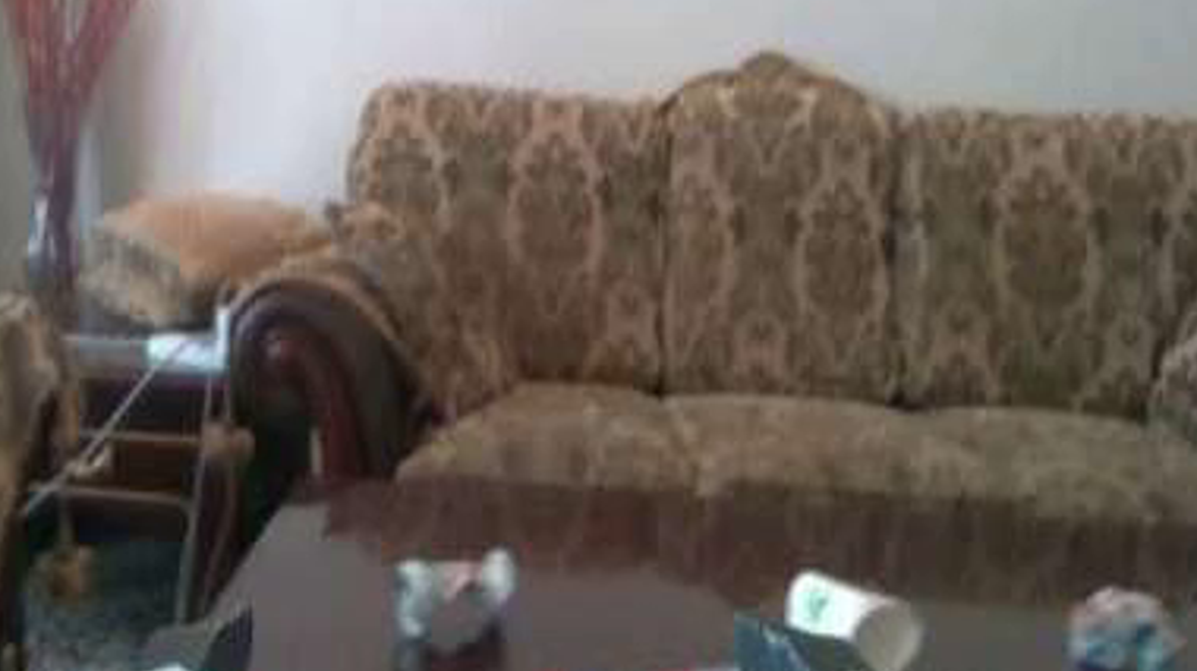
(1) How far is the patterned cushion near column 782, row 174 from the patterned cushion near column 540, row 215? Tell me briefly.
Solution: Straight line: 56.4 cm.
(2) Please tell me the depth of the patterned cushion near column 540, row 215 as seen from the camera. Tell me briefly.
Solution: Roughly 238.1 cm from the viewpoint.
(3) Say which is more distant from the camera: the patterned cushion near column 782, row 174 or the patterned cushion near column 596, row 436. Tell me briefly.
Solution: The patterned cushion near column 782, row 174, I'd say.
